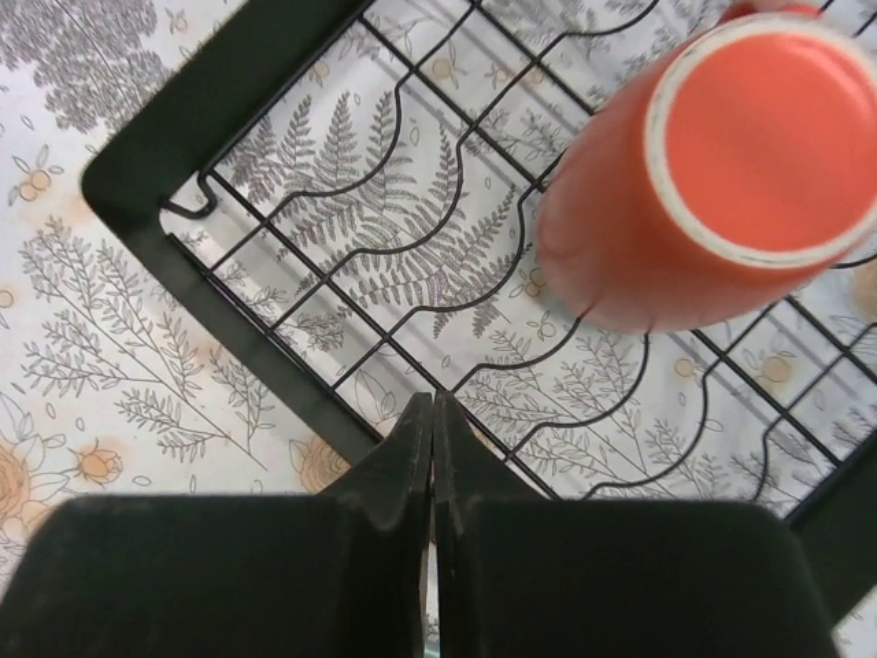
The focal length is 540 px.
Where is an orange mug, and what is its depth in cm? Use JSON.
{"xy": [720, 181], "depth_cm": 12.2}
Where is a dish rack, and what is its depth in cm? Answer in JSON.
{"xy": [373, 147], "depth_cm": 24.8}
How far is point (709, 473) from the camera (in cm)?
24.6
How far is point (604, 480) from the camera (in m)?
0.247
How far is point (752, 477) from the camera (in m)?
0.246
